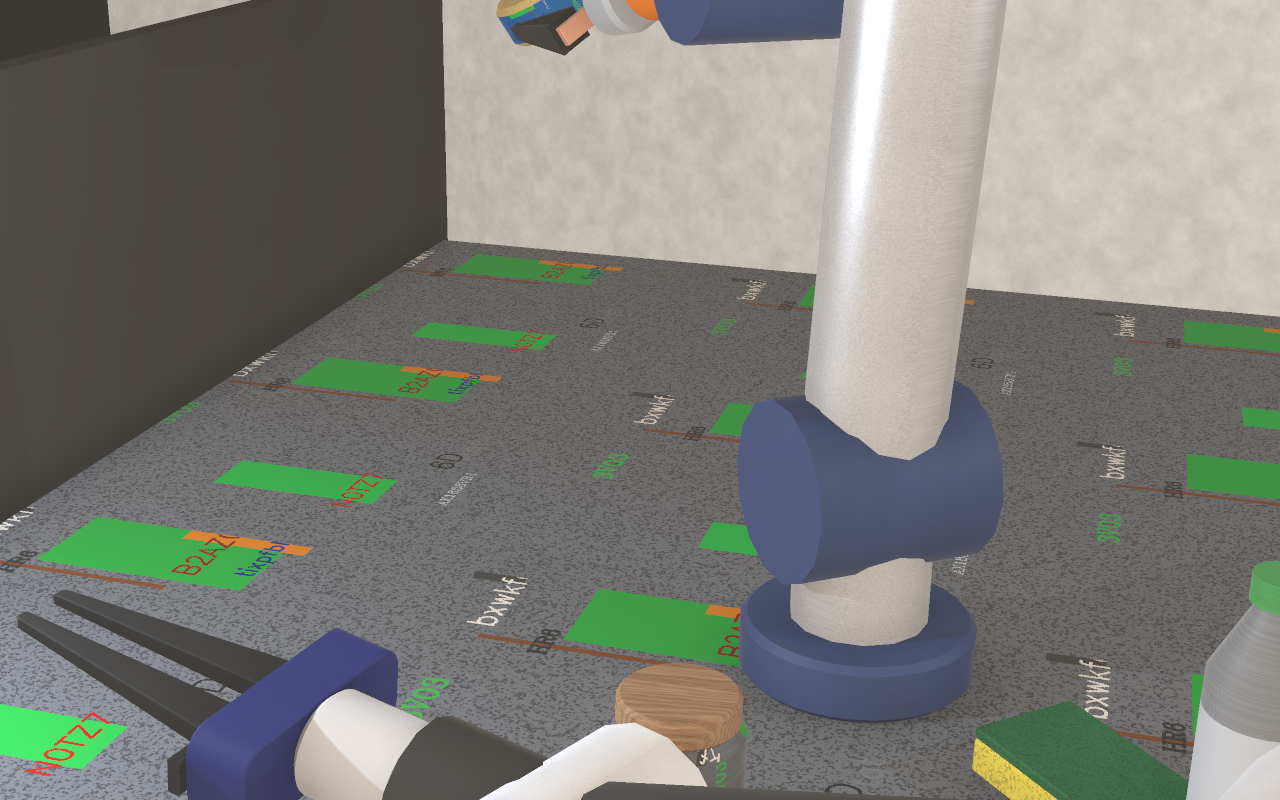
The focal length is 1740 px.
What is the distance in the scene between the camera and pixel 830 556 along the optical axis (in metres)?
0.935

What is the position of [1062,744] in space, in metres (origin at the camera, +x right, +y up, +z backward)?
(0.218, -0.178, -0.899)

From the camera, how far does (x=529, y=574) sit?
1138mm

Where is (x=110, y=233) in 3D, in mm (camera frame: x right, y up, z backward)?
(-393, 124, -1292)

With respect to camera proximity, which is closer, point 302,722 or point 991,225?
point 302,722

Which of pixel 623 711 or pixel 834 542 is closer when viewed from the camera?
pixel 623 711

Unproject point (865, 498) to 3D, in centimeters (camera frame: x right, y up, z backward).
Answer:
(12.0, -5.3, -92.9)

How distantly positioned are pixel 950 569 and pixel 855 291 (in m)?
0.317

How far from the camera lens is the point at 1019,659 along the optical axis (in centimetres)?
104.0

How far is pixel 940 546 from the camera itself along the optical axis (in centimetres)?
96.6

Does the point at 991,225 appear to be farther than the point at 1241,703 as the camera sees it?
Yes

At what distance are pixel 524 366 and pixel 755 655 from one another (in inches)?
23.22

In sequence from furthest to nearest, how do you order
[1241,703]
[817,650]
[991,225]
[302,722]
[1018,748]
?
1. [991,225]
2. [817,650]
3. [1018,748]
4. [1241,703]
5. [302,722]

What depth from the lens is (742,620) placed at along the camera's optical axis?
1013mm

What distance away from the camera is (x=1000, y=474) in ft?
3.148

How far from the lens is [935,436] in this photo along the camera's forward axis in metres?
0.946

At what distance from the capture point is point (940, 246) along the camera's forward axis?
890 mm

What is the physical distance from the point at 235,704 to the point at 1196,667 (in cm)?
61.3

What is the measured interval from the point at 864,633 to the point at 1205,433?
0.547 metres

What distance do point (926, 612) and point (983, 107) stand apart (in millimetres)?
298

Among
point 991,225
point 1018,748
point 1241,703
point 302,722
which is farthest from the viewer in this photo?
point 991,225

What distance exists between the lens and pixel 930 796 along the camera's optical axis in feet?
2.952

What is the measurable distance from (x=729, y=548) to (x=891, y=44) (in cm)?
43.7
